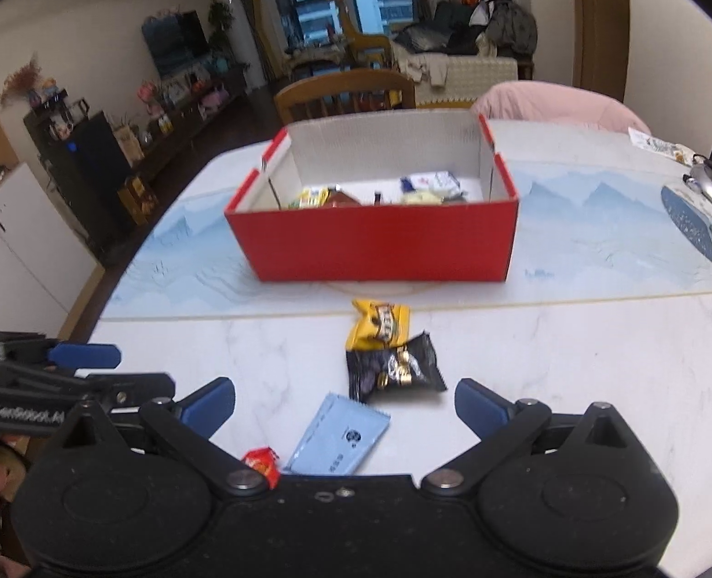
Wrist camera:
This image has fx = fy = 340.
Could you estimate how far pixel (283,43) is from the camera?
I'd estimate 377 cm.
Range to pixel (492,49)?
154 cm, roughly.
Judge whether pixel (617,269) lies more than 13 cm away from the camera.
yes
Which of pixel (114,158) and pixel (383,180) is the camera farther from?
Looks like pixel (114,158).
Along the viewing direction, how far away is pixel (251,87)?
I'd estimate 396 cm.
What depth would a depth sensor at the camera report for pixel (221,42)?
About 328 cm.
